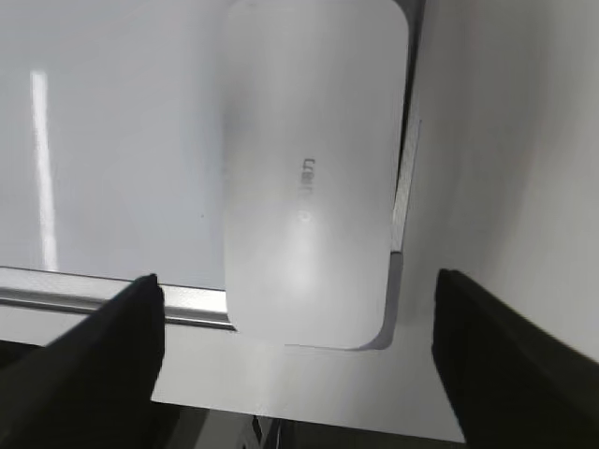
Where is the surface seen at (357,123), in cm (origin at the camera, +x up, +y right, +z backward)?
(3.5, 2.4, -19.2)

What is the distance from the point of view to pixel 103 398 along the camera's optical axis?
0.287 ft

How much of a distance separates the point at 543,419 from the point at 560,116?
0.17 m

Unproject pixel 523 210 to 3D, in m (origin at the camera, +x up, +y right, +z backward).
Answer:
(-0.002, 0.102, -0.212)

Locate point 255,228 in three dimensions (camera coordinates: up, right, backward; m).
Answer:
(-0.010, -0.021, -0.206)

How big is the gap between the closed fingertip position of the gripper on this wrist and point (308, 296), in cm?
8.6

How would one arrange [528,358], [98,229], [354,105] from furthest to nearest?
[98,229] > [354,105] > [528,358]

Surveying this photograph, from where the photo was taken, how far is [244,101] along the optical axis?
0.645 ft

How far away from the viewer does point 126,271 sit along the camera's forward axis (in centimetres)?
22.9

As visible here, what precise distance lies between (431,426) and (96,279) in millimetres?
188

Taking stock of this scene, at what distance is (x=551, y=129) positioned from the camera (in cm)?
20.3

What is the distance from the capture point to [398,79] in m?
0.18

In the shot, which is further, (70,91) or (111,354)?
(70,91)

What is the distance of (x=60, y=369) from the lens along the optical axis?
0.08 meters

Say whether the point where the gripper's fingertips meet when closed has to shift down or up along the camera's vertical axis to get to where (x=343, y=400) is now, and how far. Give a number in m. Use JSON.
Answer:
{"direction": "down", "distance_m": 0.076}

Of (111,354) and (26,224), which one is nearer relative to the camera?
(111,354)

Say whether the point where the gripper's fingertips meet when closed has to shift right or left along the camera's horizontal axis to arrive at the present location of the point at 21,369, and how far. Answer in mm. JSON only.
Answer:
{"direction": "left", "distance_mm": 46}

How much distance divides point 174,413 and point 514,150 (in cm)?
22.2

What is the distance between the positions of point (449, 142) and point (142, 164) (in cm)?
14.2

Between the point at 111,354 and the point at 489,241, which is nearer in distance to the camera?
the point at 111,354

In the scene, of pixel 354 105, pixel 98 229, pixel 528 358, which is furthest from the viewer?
pixel 98 229

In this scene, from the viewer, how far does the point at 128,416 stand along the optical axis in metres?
0.10

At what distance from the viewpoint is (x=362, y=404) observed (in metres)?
0.24

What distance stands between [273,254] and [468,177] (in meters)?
0.10

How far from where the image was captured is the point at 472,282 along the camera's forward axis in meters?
0.11

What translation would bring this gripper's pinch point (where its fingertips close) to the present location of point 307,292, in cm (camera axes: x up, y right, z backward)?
(-1.3, 0.4, -8.5)

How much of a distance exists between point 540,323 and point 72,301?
23.1cm
